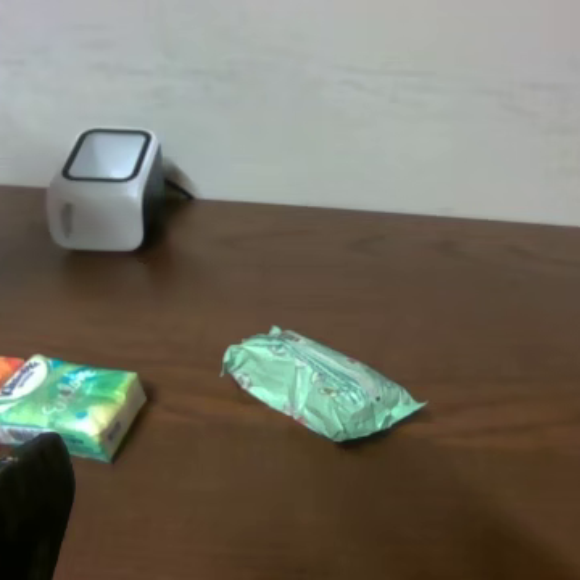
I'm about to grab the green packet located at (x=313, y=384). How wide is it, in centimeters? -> 5 centimeters
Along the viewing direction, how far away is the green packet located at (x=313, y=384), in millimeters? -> 307 millimeters
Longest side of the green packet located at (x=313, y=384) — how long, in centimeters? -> 11 centimeters
